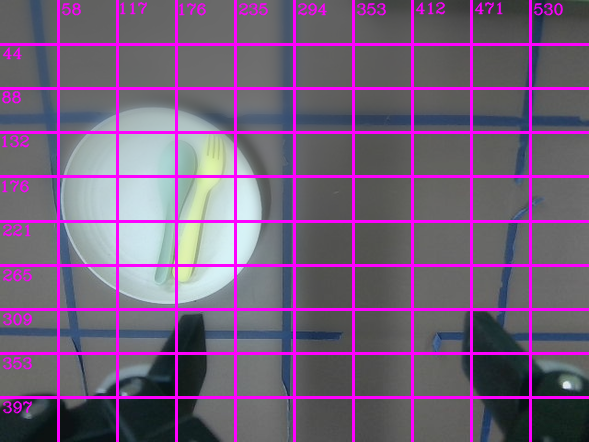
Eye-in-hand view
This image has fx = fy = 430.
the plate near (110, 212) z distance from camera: 0.448 meters
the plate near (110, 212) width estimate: 0.199 meters
